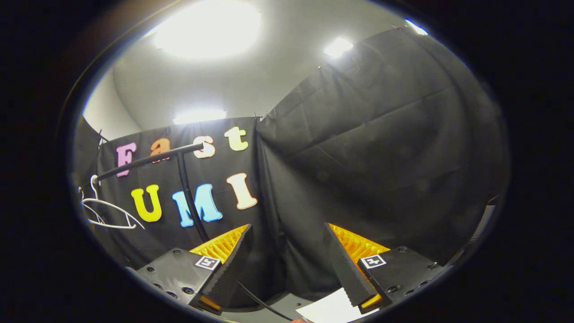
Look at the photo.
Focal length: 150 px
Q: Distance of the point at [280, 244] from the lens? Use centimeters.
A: approximately 92 cm
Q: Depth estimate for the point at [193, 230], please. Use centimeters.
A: approximately 72 cm
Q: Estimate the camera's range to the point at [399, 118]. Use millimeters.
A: approximately 382 mm
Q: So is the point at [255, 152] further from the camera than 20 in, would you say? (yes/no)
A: yes
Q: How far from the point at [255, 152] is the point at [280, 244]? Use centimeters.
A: approximately 85 cm
